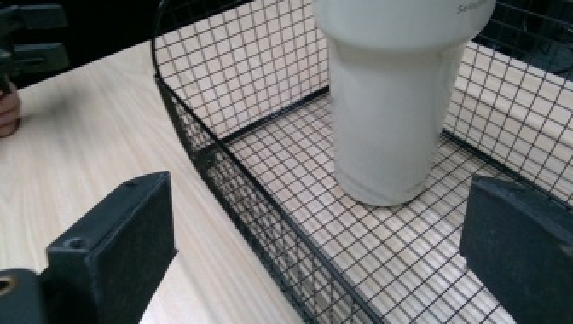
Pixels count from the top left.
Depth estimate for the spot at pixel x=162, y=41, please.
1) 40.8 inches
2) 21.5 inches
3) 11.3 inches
2)
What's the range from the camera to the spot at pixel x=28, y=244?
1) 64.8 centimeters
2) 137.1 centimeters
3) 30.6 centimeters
3)
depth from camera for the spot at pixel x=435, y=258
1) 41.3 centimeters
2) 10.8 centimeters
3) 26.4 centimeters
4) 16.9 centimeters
3)
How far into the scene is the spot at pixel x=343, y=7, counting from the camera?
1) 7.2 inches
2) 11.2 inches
1)
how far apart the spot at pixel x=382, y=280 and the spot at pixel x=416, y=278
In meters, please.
0.023 meters
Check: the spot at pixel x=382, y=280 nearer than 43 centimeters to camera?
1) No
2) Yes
2)
